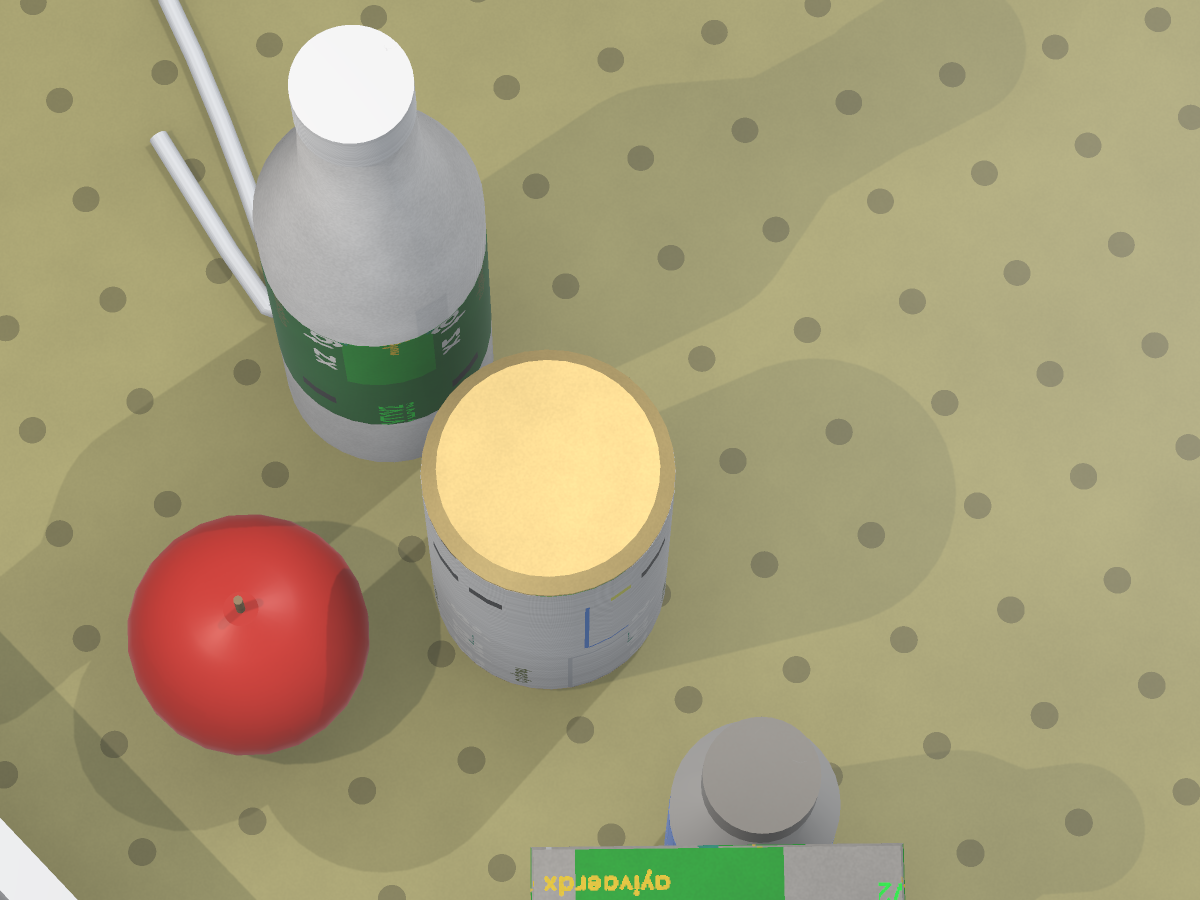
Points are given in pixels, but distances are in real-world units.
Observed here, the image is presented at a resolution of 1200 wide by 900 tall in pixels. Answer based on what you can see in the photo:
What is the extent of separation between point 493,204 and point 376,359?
0.436 feet

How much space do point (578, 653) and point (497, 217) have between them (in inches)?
5.91

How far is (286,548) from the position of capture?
116.1 cm

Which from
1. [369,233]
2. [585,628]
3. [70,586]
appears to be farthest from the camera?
[70,586]

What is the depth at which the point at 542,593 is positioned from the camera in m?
1.093

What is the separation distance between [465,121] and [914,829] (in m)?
0.247

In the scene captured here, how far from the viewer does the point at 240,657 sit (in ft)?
3.767

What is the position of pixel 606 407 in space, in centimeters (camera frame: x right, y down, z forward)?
(0.2, -1.1, 110.3)

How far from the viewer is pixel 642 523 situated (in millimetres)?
1095

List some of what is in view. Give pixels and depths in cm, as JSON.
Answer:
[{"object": "can", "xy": [548, 517], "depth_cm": 109.5}]

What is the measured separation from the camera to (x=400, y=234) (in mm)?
1067

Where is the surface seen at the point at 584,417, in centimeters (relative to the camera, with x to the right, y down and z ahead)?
(-0.4, -0.8, 110.2)

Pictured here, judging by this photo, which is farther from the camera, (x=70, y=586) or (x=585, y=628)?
(x=70, y=586)

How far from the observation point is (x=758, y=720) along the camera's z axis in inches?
42.42

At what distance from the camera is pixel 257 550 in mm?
1158

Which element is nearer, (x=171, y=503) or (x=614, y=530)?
(x=614, y=530)

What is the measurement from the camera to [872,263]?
4.075 feet

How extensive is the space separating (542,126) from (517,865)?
0.220m
